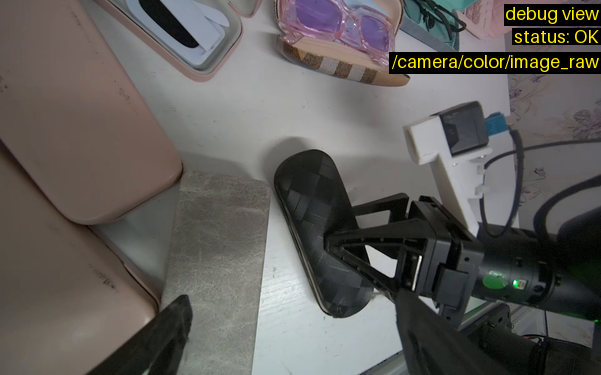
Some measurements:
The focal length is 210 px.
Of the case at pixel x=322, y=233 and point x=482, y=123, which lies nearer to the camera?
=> point x=482, y=123
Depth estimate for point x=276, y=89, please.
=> 8.3 in
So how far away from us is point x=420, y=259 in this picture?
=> 5.9 in
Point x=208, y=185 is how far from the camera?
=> 6.0 in
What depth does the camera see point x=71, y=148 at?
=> 4.9 in
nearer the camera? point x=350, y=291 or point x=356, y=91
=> point x=350, y=291
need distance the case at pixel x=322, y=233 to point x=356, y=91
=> 6.7 in
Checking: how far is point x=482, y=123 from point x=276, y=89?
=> 6.7 in
